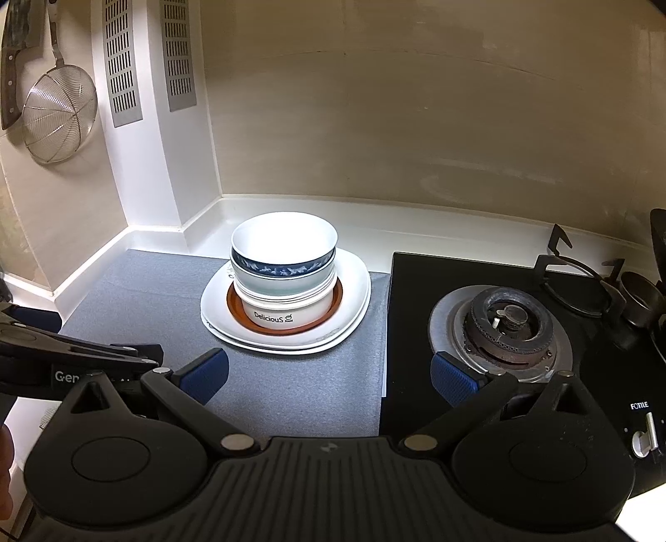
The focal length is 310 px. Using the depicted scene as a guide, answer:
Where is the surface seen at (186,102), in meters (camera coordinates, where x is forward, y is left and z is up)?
(0.458, 0.263, 0.324)

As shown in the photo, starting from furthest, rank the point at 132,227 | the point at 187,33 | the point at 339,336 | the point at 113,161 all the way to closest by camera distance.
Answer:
1. the point at 132,227
2. the point at 113,161
3. the point at 187,33
4. the point at 339,336

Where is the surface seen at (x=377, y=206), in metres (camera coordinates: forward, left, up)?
(0.569, -0.089, 0.137)

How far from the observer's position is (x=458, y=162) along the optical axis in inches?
19.45

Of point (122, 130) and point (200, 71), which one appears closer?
point (122, 130)

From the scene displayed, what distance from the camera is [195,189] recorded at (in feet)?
1.788

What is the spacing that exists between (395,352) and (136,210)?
1.765 feet

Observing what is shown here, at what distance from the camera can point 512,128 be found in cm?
42.7

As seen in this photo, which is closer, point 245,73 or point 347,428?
point 347,428

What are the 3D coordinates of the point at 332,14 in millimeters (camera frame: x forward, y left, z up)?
(379, -4, 441)

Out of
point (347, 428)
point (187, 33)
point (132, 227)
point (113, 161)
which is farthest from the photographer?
point (132, 227)

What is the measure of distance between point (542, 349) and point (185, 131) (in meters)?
0.645

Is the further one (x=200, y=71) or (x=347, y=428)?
(x=200, y=71)

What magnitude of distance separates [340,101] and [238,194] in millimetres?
293

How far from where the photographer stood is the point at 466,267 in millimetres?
481

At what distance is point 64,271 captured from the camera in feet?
1.301

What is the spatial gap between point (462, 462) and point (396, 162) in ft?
1.780

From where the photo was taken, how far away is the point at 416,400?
29.8cm

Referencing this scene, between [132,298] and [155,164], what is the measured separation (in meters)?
0.233

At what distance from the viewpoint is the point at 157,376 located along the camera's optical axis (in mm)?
83

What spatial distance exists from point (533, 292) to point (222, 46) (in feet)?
2.291

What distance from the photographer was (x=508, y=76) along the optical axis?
374 millimetres

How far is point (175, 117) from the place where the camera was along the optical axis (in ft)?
1.445
